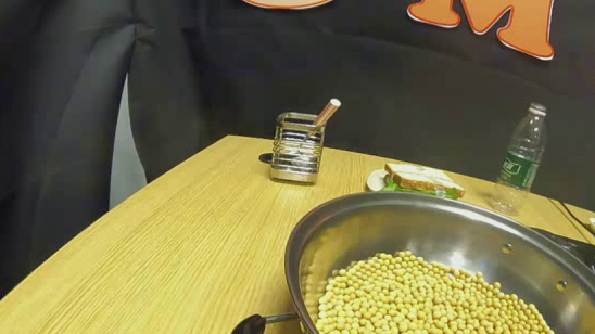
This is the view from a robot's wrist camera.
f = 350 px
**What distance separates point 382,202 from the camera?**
~0.318 m.

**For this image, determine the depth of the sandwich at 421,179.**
~0.489 m.

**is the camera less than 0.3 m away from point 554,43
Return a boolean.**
False

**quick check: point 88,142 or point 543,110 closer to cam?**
Point 543,110.

